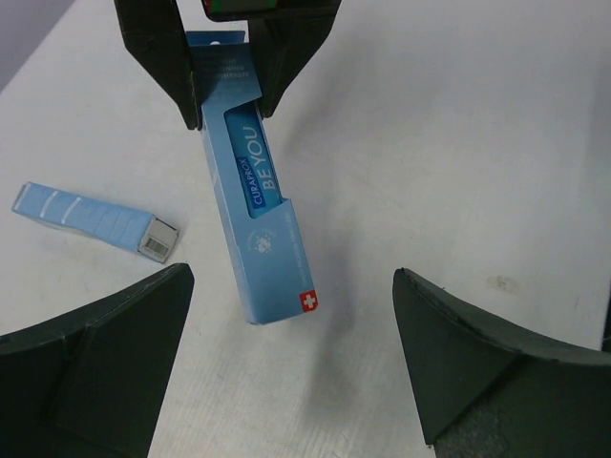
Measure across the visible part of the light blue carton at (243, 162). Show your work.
True size ≈ 16.7 cm
Opposite edges: (209, 32), (284, 319)
Size in pixels = √((284 - 209)² + (319 - 32)²) = 297 px
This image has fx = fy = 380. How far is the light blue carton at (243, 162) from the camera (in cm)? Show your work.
Depth = focal length · true size / size in pixels = 380 · 16.7 / 297 = 21.4 cm
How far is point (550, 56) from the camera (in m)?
0.303
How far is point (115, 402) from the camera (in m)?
0.093
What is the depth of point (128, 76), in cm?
44.5
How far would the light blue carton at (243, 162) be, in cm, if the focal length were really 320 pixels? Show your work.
Depth = focal length · true size / size in pixels = 320 · 16.7 / 297 = 18.0 cm
